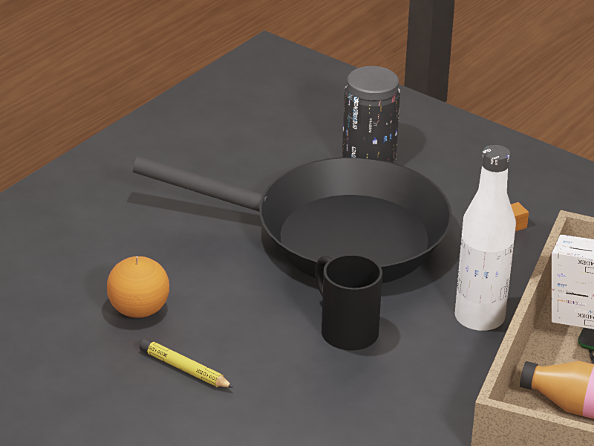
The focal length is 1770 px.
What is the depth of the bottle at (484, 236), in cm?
201.3
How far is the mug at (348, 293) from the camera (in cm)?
204.9
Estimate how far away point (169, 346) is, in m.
2.052
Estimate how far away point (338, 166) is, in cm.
229.9
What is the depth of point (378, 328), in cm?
206.3
